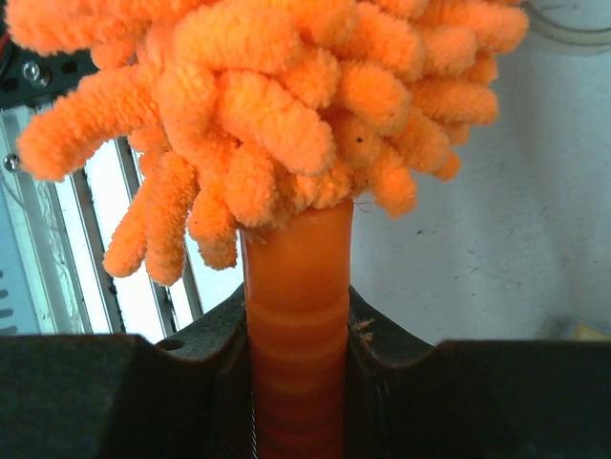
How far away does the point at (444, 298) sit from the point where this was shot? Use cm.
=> It's roughly 19.8 centimeters from the lens.
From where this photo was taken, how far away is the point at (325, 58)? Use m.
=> Around 0.061 meters.
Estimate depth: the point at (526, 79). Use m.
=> Somewhere near 0.191 meters.
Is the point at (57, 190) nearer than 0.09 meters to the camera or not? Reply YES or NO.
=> NO
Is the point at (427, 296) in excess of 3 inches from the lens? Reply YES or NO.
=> YES
